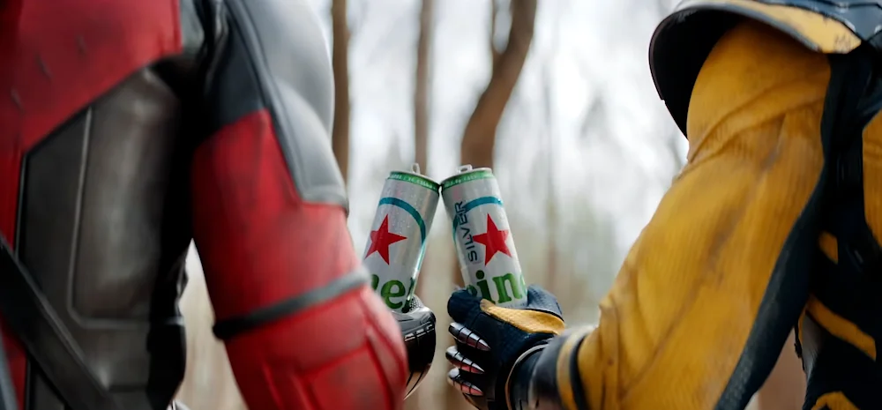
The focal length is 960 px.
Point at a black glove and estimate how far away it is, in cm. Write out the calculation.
Location: (417, 339)
Opposite edges: (414, 294), (415, 389)
Apparent size = √((415 − 414)² + (389 − 294)²) = 95 px
Actual size ≈ 8.9 cm
Distance = focal length × actual size / apparent size = 960 × 8.9 / 95 = 89.9 cm
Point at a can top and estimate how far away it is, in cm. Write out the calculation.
Location: (467, 175)
Opposite edges: (441, 182), (490, 169)
Apparent size = √((490 − 441)² + (182 − 169)²) = 51 px
Actual size ≈ 5.1 cm
Distance = focal length × actual size / apparent size = 960 × 5.1 / 51 = 96.0 cm
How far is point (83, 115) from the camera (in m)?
0.62
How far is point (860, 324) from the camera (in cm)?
68.5
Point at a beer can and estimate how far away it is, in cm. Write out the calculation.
Location: (400, 234)
Opposite edges: (386, 305), (414, 164)
Apparent size = √((414 − 386)² + (305 − 164)²) = 144 px
Actual size ≈ 14.2 cm
Distance = focal length × actual size / apparent size = 960 × 14.2 / 144 = 94.7 cm
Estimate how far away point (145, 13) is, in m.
0.63
